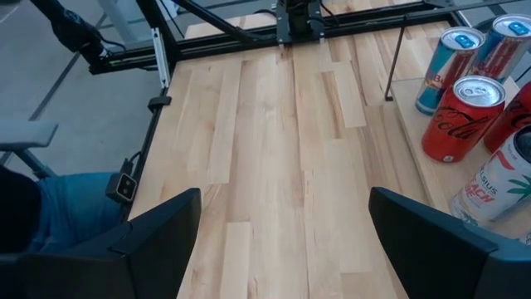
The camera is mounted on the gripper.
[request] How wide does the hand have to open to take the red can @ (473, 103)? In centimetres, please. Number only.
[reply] 6.5
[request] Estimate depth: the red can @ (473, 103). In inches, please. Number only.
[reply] 12.4
